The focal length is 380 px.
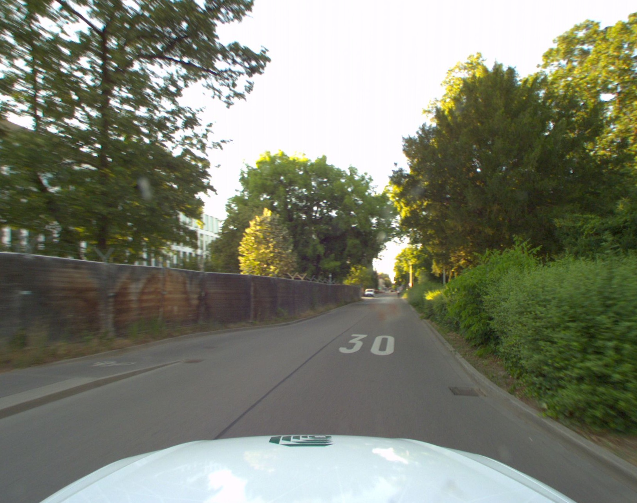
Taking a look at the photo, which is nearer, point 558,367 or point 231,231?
point 558,367

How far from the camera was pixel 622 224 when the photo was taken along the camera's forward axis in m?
9.43

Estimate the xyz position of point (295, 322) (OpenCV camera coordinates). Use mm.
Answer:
(-1224, 3621, 19198)

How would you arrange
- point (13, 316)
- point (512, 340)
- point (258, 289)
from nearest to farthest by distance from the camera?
point (512, 340) < point (13, 316) < point (258, 289)

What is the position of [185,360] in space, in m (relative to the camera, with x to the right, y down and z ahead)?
(-3.22, 2.59, 8.76)

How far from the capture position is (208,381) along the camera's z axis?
6.44 meters

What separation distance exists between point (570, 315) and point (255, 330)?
1250 centimetres

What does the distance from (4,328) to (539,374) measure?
9.66 m

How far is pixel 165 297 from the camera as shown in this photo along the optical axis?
12.5 metres

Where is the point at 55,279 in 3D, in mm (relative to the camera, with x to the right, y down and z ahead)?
(-6227, 649, 8575)

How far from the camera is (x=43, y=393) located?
5207 millimetres

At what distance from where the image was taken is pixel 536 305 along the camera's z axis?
5.45m

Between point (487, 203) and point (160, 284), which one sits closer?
point (160, 284)

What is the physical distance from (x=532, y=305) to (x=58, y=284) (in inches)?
382

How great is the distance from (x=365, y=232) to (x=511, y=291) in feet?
118

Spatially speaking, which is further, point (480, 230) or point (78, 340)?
point (480, 230)

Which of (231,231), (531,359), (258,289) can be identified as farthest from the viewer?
(231,231)

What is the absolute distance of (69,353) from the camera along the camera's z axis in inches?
331

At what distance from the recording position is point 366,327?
15.7 meters

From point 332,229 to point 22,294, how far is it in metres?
35.6

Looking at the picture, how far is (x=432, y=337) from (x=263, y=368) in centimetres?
729

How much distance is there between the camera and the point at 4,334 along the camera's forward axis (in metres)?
7.21

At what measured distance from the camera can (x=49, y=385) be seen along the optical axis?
576 cm
